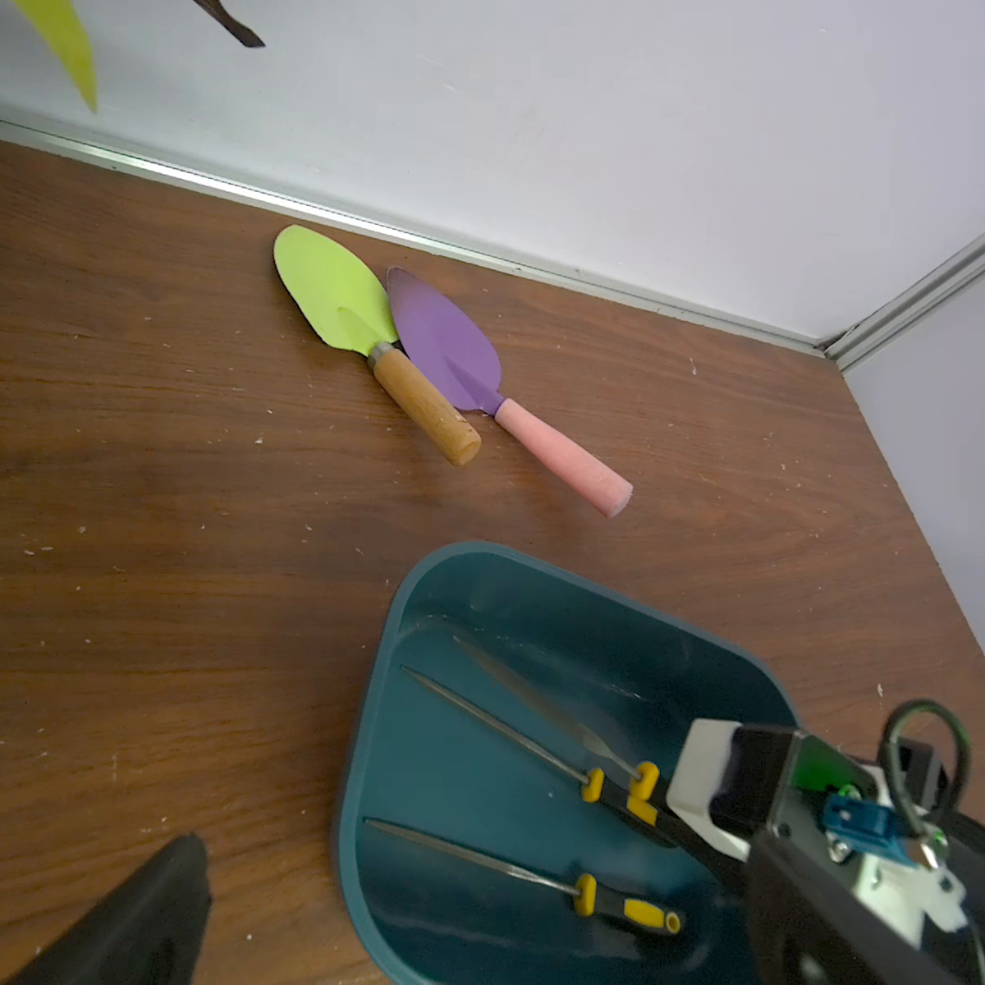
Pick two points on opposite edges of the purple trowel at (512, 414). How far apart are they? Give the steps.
Real span ≈ 20.9 cm
Edge pixels: (386, 284), (611, 516)
Apparent span = √((611 - 386)² + (516 - 284)²) = 323 px
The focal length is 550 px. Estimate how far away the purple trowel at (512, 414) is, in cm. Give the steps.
Distance = focal length · real span / apparent span = 550 · 20.9 / 323 = 35.6 cm
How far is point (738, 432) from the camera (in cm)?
53.4
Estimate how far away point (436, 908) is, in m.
0.248
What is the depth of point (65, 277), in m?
0.290
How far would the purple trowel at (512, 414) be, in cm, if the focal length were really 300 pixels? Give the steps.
Distance = focal length · real span / apparent span = 300 · 20.9 / 323 = 19.4 cm
